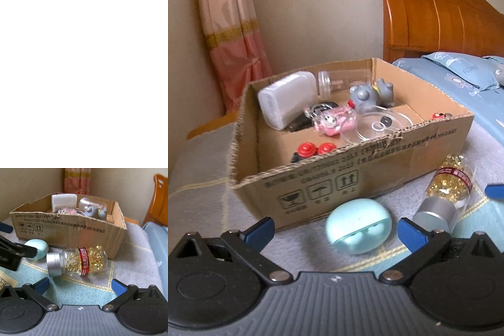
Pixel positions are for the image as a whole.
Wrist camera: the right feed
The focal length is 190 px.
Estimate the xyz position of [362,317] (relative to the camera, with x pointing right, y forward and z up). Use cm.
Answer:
(0.7, 3.9, -3.9)

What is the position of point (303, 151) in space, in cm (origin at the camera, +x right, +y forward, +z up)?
(-3.2, 19.2, 1.7)

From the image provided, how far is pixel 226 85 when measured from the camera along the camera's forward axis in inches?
27.09

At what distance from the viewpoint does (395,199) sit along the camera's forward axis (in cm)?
19.8

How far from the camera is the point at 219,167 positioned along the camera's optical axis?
0.821 feet

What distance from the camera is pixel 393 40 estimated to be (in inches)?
33.97

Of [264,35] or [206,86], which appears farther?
[264,35]

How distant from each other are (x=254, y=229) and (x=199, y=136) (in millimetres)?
323

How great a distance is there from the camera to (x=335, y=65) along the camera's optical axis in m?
0.32

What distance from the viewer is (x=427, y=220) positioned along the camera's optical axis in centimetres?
14.2

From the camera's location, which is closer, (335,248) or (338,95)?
(335,248)

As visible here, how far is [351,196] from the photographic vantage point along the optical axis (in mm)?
180

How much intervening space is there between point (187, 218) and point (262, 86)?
243mm

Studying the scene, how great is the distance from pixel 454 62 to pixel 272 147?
1.02 meters

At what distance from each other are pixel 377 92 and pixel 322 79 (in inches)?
3.71

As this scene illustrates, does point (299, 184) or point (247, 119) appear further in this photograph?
point (247, 119)

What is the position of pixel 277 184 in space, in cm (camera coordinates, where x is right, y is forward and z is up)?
(-4.2, 13.5, -1.2)

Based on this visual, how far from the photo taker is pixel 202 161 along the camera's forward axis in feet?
0.86

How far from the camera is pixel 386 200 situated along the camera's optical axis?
19.8cm

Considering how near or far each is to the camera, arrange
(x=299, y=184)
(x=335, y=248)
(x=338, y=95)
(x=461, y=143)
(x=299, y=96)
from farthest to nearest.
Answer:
1. (x=338, y=95)
2. (x=299, y=96)
3. (x=461, y=143)
4. (x=335, y=248)
5. (x=299, y=184)

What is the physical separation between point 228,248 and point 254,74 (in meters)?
0.80

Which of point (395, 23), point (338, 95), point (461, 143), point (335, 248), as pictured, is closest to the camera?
point (335, 248)

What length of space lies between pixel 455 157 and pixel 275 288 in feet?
0.68
